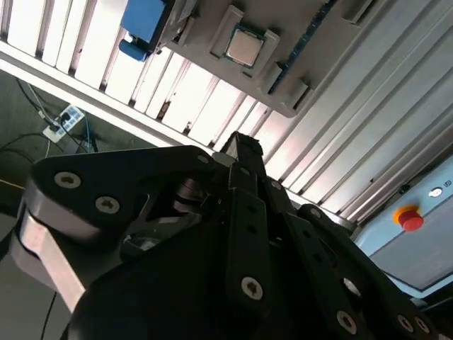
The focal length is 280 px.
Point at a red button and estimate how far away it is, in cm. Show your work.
Position in the image: (411, 221)
Opposite edges: (405, 211), (417, 230)
Apparent size = √((417 - 405)² + (230 - 211)²) = 22 px
True size ≈ 3.0 cm
Depth = focal length × true size / apparent size = 280 × 3.0 / 22 = 38.2 cm
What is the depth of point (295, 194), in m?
0.44
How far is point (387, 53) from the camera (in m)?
0.33
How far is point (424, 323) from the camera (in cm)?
8.6
